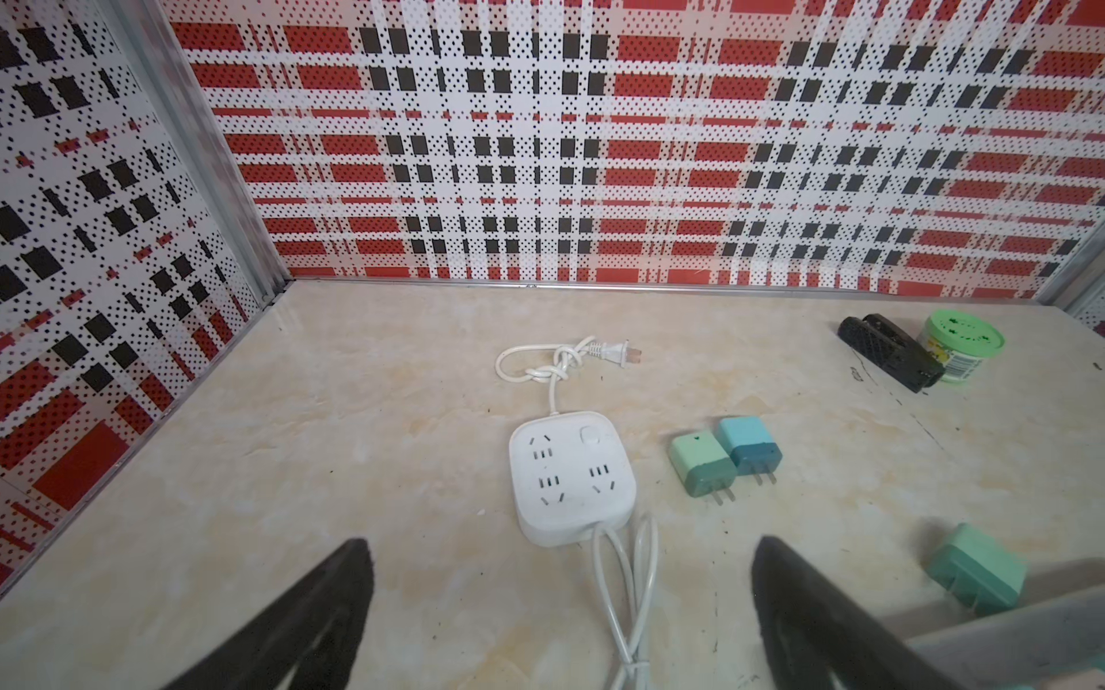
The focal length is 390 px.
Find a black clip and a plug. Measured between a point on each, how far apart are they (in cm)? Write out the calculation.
Black clip: pixel (872, 336), depth ≈ 46.5 cm
Plug: pixel (746, 439), depth ≈ 35.2 cm
Offset in the image plane ≈ 22.4 cm
Depth offset = 46.5 - 35.2 = 11.3 cm
Total distance = sqrt(offset in the image plane^2 + depth offset^2) = sqrt(22.4^2 + 11.3^2) = 25.1 cm
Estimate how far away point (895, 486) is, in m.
0.35
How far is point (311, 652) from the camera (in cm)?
7.7
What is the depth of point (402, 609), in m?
0.27
